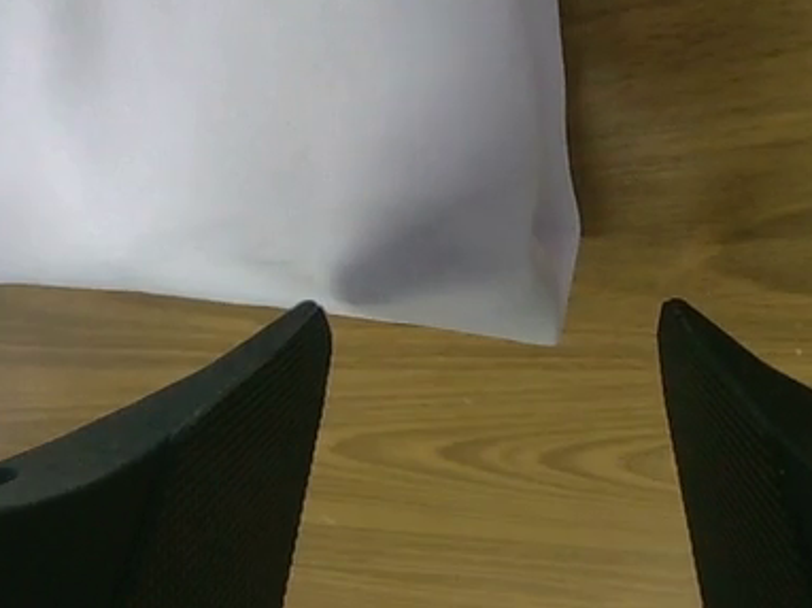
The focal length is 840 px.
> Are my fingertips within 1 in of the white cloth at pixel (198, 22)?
No.
